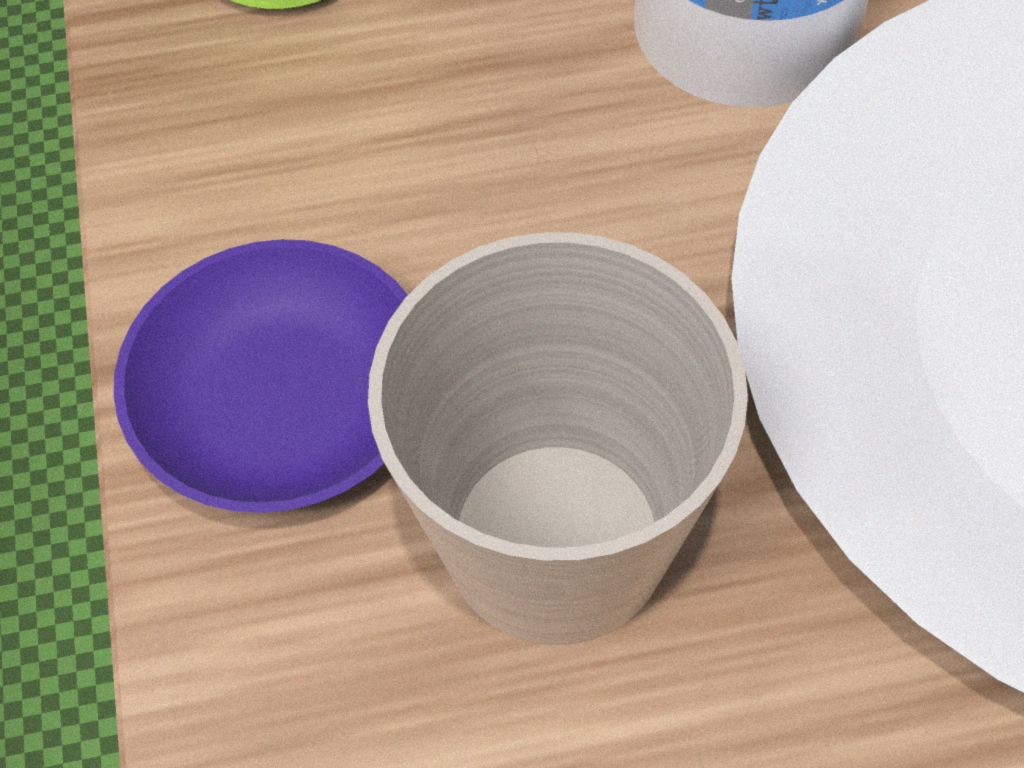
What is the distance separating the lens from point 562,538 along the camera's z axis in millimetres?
419

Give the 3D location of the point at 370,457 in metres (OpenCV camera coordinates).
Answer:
(-0.039, 0.020, 0.422)

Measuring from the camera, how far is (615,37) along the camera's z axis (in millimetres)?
516

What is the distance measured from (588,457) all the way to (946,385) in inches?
4.16

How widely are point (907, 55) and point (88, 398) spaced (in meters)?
0.878

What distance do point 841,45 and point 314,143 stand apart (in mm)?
172

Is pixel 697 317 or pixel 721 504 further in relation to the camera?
pixel 721 504

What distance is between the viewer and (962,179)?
0.476 metres

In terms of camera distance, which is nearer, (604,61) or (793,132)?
(793,132)

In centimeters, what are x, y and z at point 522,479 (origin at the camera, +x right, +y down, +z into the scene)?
(0.3, 2.7, 42.8)

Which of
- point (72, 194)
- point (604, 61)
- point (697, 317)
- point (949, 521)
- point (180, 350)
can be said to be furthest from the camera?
point (72, 194)

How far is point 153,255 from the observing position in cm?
47.5

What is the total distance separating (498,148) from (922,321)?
0.144m

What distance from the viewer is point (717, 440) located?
35.6 cm

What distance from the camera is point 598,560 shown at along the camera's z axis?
331mm

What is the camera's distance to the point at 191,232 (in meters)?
0.479

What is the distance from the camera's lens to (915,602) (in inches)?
15.25

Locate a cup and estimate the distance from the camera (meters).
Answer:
(557, 425), 0.425 meters
